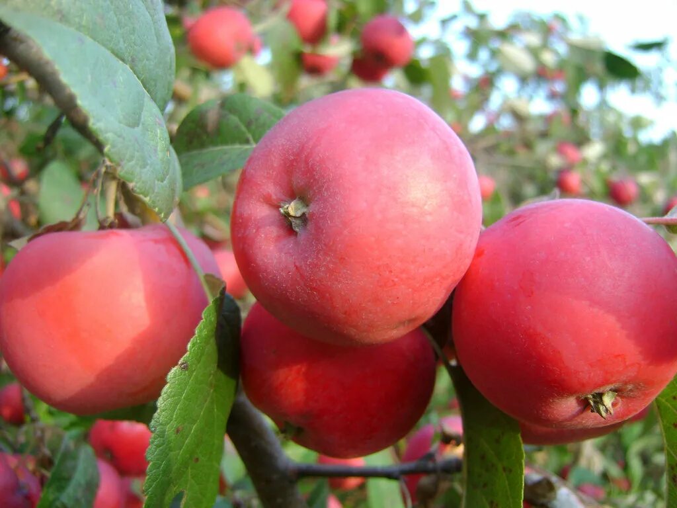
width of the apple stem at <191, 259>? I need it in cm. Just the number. 0.2
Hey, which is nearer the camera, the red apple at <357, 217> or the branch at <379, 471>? red apple
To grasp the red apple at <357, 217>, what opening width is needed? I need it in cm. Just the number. 5.1
